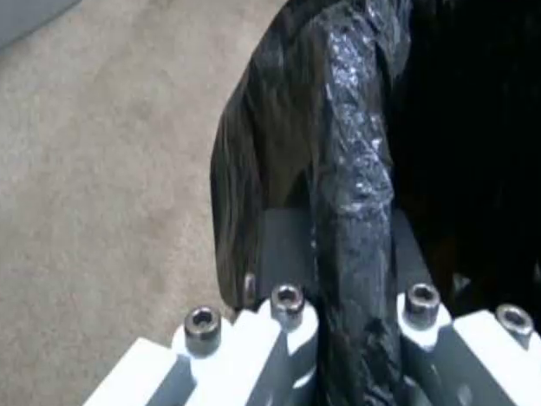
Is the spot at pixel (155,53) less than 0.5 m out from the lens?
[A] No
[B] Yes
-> A
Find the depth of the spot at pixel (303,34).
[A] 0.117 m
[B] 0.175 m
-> A
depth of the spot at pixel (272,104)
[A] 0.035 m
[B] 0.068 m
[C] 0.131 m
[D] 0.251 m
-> C
